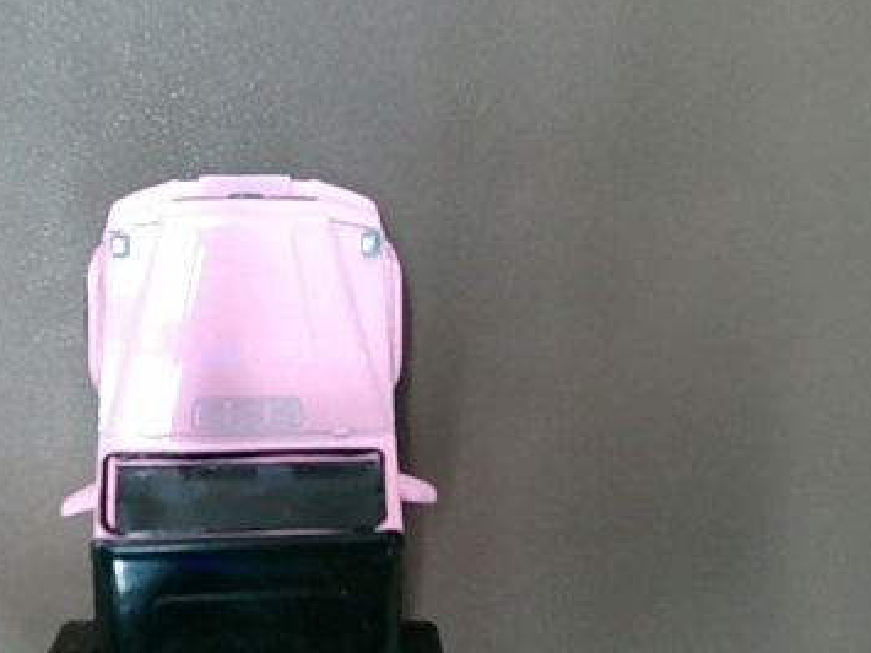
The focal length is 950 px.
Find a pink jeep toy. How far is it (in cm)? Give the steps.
Position in the image: (241, 293)
Edges: (243, 177), (249, 530)
Span in pixels = √((249 - 243)² + (530 - 177)²) = 353 px
Real span ≈ 5.4 cm
Depth = focal length · real span / span in pixels = 950 · 5.4 / 353 = 14.5 cm
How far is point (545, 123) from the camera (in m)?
0.173
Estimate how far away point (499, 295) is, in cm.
17.4
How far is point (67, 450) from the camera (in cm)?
17.5
